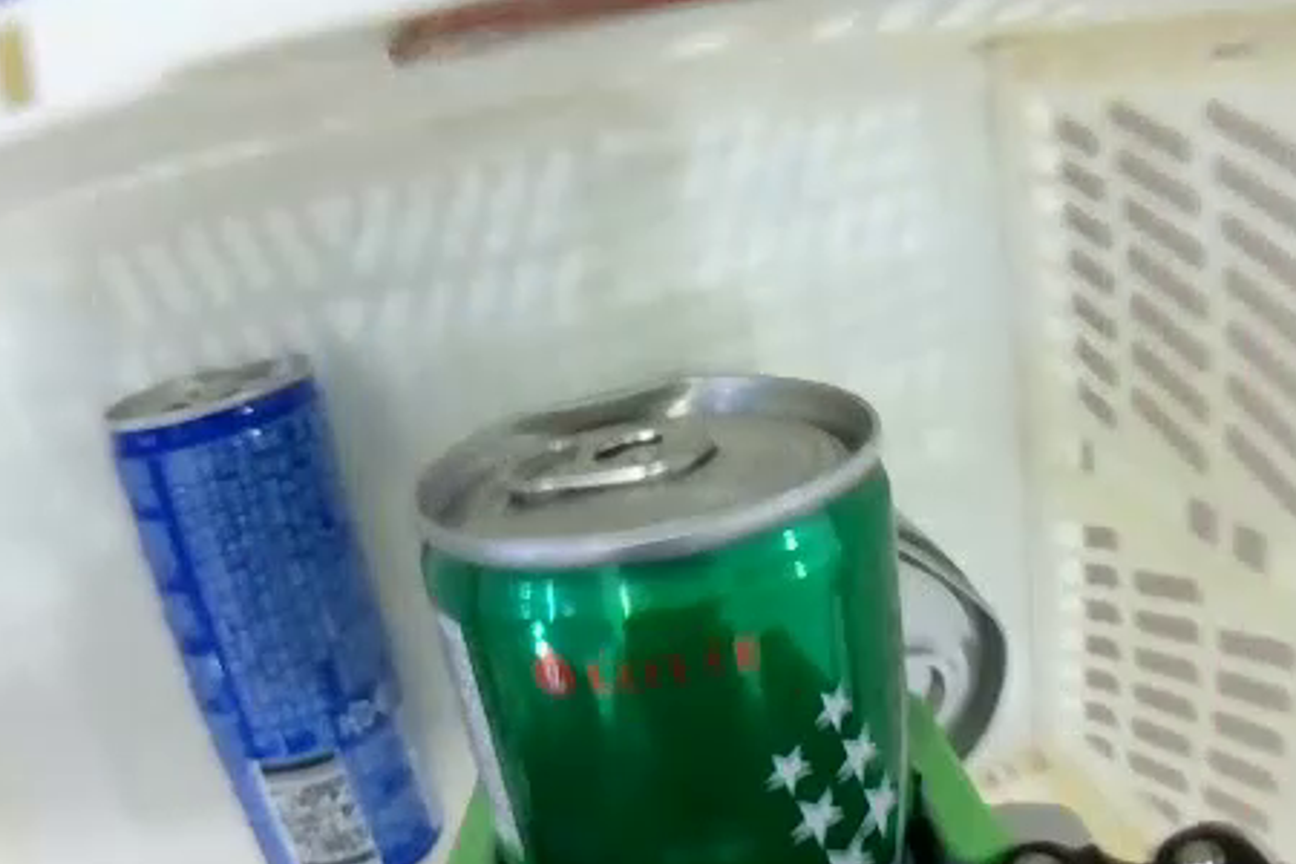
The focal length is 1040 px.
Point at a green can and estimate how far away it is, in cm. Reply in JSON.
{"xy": [689, 761], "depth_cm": 9.9}
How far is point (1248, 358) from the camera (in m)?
0.193
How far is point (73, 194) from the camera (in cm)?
22.5
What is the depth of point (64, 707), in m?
0.269
